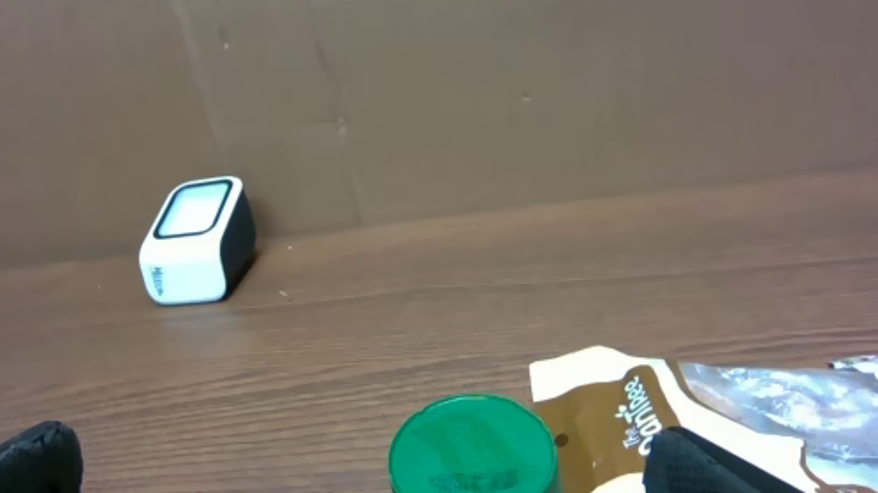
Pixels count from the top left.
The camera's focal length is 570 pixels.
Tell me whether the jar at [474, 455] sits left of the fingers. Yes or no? No
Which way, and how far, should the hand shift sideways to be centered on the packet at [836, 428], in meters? Right by 0.205 m
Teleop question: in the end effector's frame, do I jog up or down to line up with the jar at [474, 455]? Down
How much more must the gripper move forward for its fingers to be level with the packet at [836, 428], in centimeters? 12.6 cm
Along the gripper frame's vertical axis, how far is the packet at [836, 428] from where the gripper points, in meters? Down by 0.109 m
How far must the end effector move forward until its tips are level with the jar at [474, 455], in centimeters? 9.5 cm
